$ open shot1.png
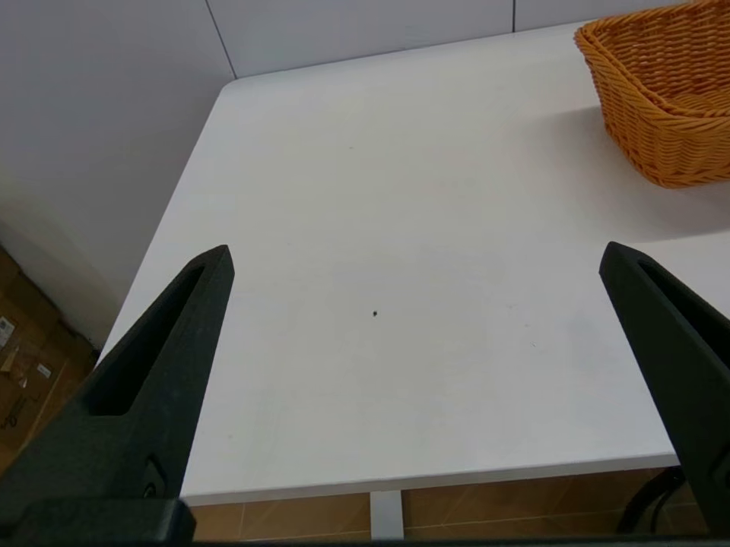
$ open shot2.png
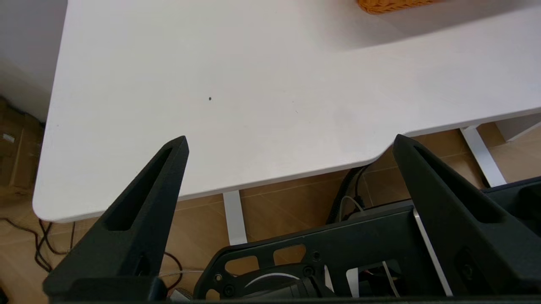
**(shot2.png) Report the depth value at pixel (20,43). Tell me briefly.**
About 68.0 centimeters.

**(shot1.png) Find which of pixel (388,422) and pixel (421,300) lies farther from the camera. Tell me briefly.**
Farther: pixel (421,300)

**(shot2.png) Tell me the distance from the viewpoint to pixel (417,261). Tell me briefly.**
27.7 centimeters from the camera.

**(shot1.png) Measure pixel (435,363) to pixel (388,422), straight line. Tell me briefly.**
About 5.2 centimeters.

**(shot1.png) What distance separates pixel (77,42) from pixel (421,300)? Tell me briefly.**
It's about 57.1 centimeters.

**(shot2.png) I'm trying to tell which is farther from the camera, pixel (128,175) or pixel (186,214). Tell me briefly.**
Pixel (186,214).

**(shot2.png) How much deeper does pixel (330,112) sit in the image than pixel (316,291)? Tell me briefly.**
Roughly 8.9 centimeters farther from the camera.

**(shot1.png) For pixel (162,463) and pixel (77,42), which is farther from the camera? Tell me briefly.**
Pixel (77,42).

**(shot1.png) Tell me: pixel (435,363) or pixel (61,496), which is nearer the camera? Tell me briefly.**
It looks like pixel (61,496) is nearer.

